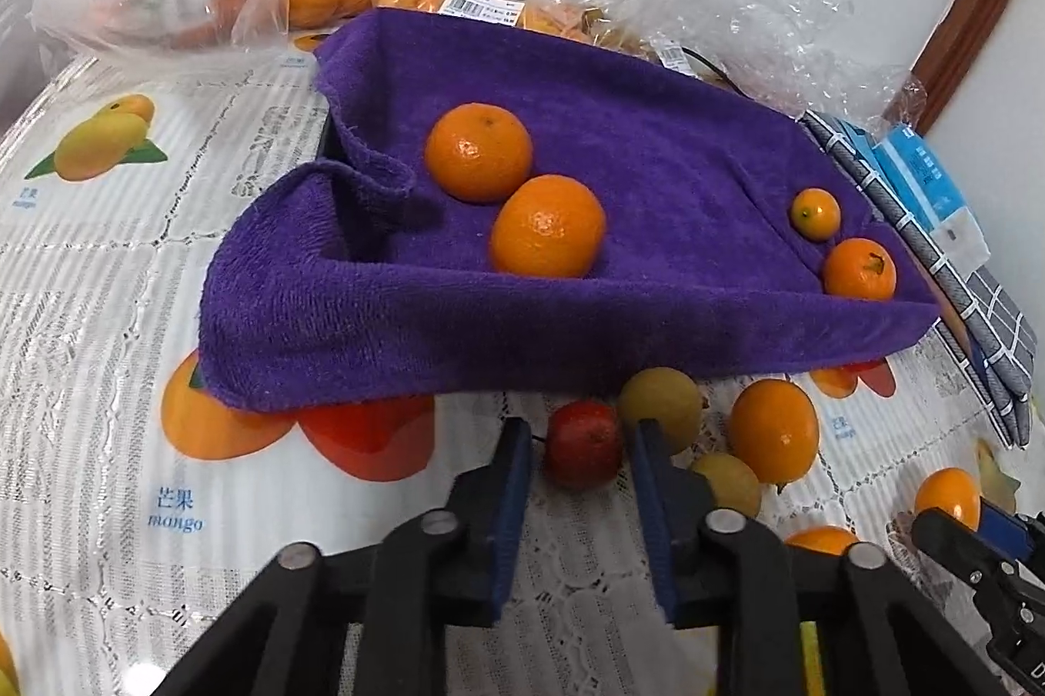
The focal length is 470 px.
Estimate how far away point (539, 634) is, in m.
0.096
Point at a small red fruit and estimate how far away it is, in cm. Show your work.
Position in the image: (584, 444)
Endpoints: (583, 400), (583, 491)
Apparent size = 491 - 400 = 91 px
True size ≈ 2.4 cm
Depth = focal length * true size / apparent size = 470 * 2.4 / 91 = 12.4 cm
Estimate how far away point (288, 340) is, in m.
0.098
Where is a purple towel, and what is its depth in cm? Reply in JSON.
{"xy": [665, 164], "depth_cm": 25.9}
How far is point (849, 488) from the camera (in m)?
0.163
